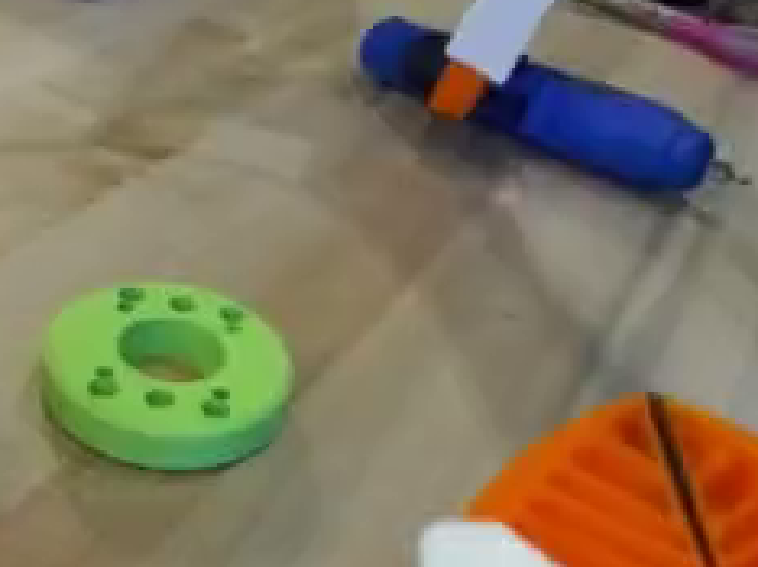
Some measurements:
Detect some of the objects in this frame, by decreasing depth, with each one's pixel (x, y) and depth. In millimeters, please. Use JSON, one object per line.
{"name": "blue electric screwdriver", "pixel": [649, 147], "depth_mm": 631}
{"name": "green ring", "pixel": [140, 374], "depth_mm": 406}

